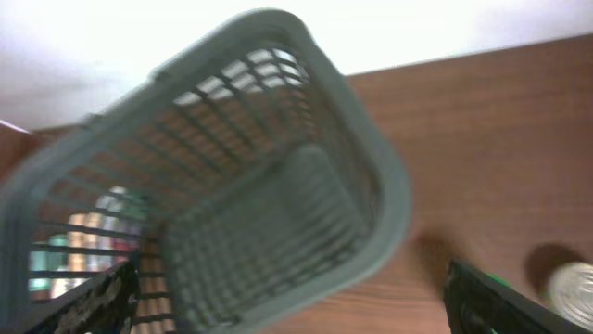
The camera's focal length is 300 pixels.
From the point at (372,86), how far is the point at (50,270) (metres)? About 0.578 m
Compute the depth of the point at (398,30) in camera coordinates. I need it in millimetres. About 492 mm
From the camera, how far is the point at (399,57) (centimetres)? About 54.9 cm
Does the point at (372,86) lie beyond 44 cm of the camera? Yes
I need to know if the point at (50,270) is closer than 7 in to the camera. No
